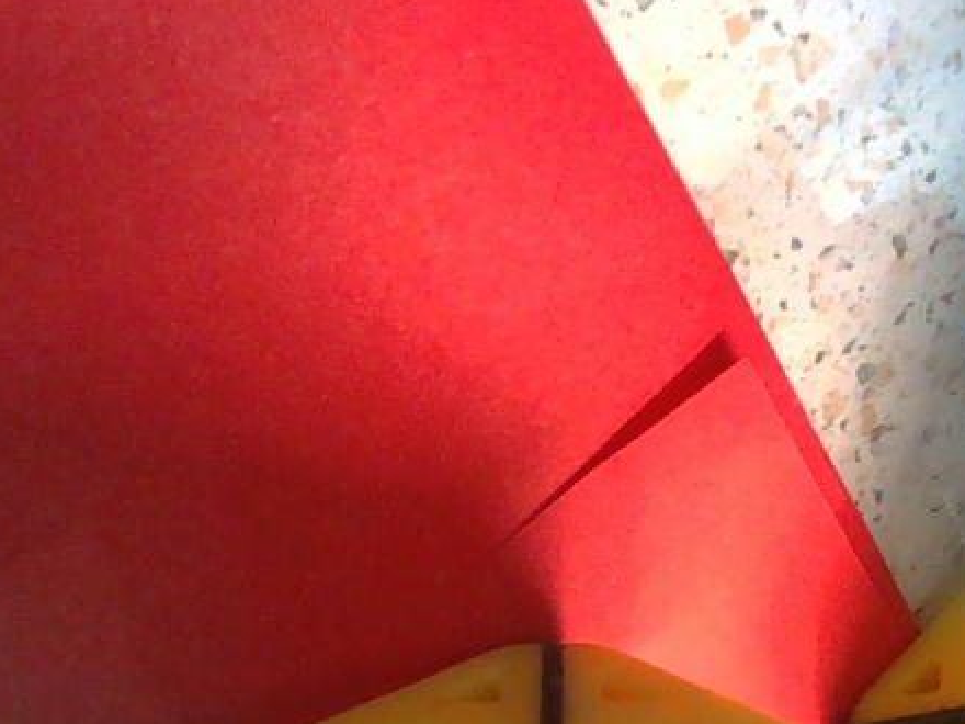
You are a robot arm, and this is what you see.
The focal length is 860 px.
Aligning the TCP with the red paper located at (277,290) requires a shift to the left.
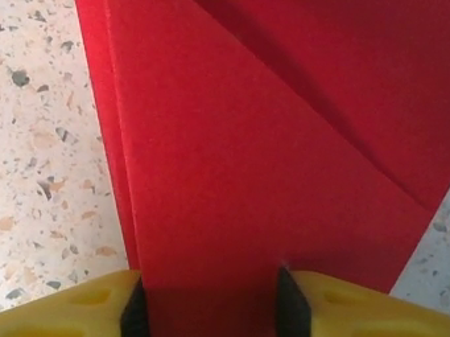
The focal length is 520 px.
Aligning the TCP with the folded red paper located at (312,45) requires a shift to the right.
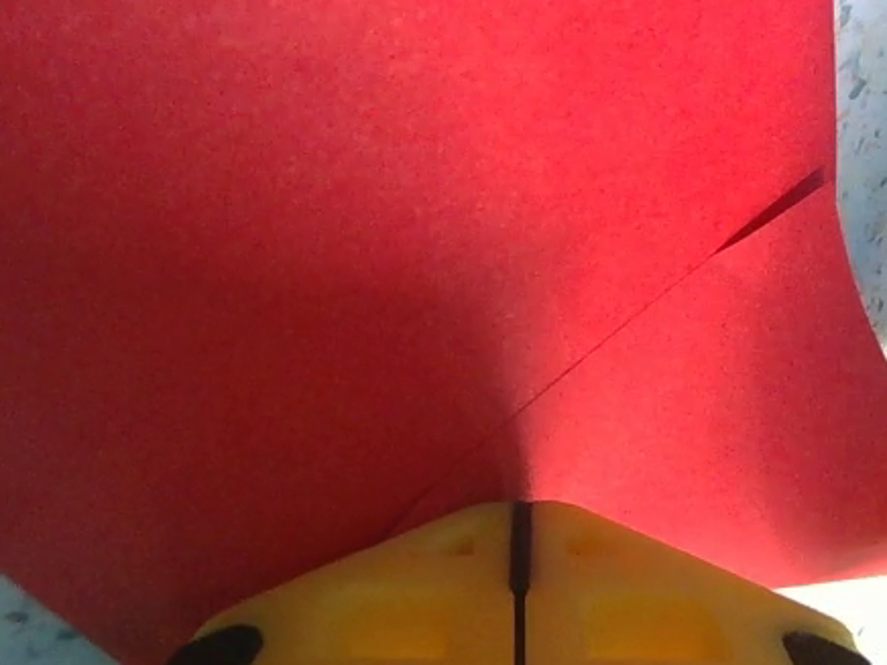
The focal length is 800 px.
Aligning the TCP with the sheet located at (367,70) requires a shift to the left.
